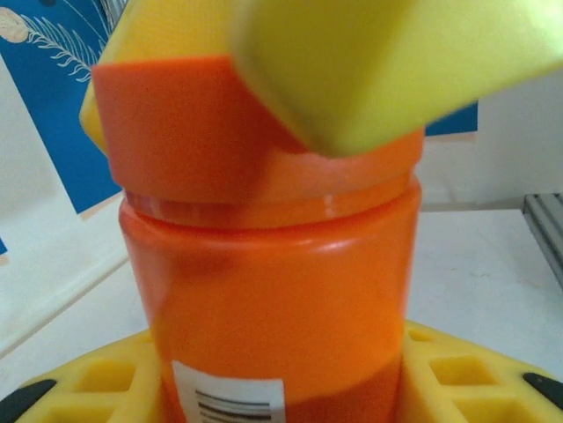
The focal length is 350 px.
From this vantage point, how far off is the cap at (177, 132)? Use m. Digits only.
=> 0.044
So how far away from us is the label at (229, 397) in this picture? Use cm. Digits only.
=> 5.8
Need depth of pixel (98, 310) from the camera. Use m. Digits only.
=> 0.548
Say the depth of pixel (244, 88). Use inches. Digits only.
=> 1.6
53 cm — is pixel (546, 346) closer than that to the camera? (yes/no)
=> yes
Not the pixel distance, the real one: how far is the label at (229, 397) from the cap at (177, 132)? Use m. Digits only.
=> 0.044
